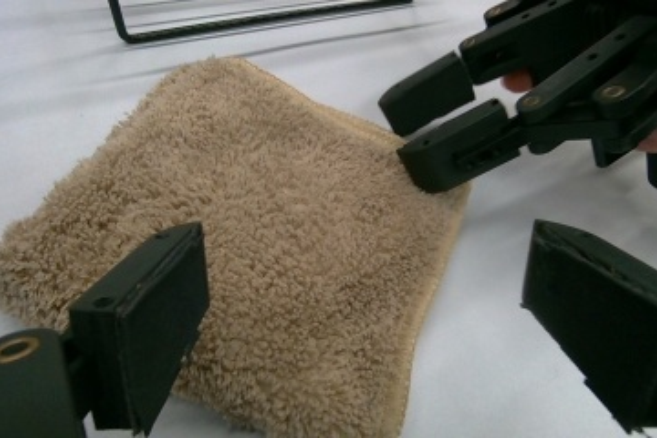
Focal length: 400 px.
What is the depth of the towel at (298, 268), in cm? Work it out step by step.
Actual span ≈ 12.6 cm
Endpoints: (77, 165), (420, 326)
Span in the image = √((420 - 77)² + (326 - 165)²) = 379 px
Depth = focal length × actual span / span in the image = 400 × 12.6 / 379 = 13.3 cm
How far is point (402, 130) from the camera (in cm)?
19.1
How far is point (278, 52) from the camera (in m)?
0.220
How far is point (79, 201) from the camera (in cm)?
11.1
